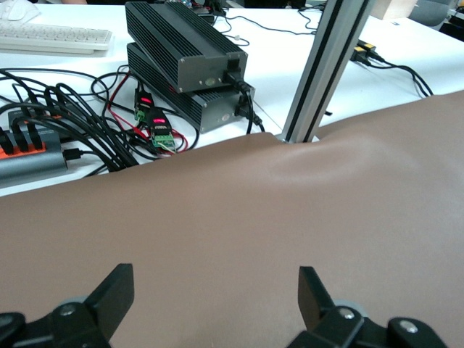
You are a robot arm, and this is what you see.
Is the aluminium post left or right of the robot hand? Measured against the claw, the aluminium post lies right.
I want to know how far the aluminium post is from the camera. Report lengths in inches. The aluminium post is at a depth of 15.0 inches.
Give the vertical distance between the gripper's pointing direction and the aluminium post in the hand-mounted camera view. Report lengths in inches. In the wrist view, the vertical jog that puts the tool tip in line with the aluminium post is 7.2 inches up.
